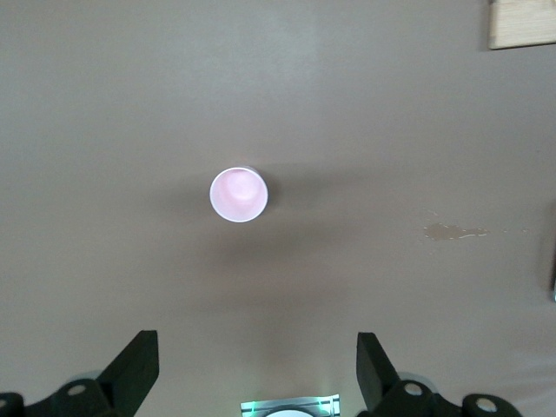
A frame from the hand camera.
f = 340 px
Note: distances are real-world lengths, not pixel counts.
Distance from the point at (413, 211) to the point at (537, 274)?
The actual distance between the point at (537, 274) and the point at (413, 211) is close to 10.5 in.
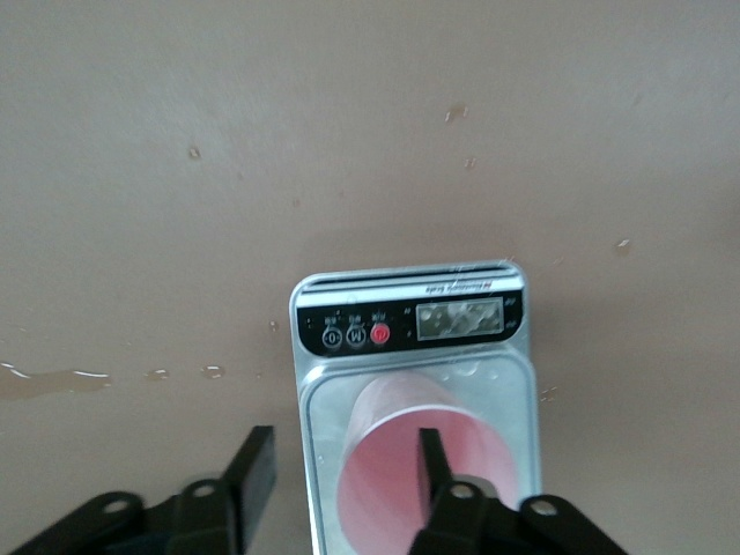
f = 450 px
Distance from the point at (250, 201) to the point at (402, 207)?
The actual distance between the point at (402, 207) and the point at (250, 201) is close to 3.8 in.
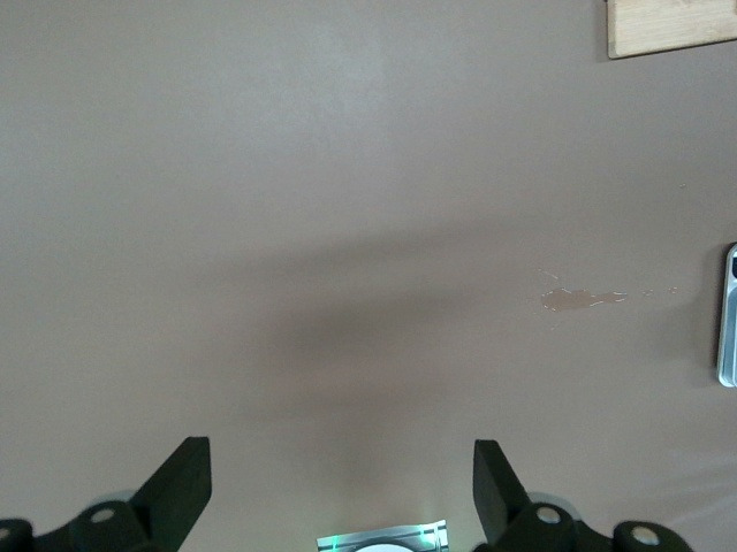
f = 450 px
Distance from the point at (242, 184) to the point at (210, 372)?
The actual distance between the point at (210, 372) and the point at (242, 184) is close to 9.7 in.
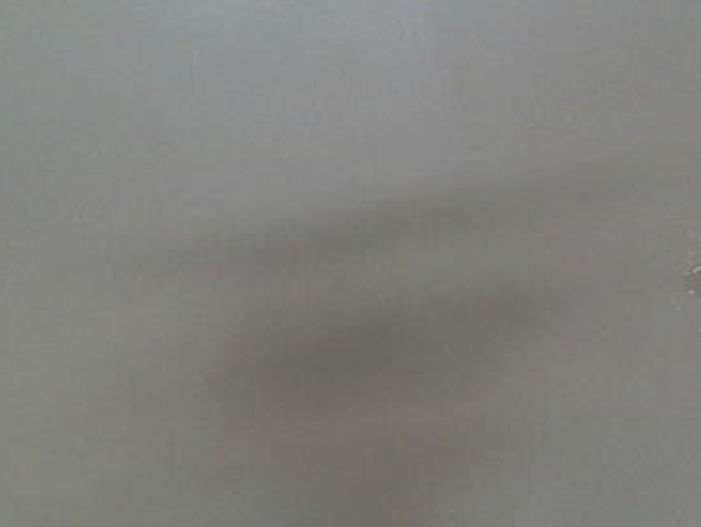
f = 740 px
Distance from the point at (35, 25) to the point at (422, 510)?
The actual distance between the point at (422, 510) and the point at (35, 25) is close to 18.3 in.
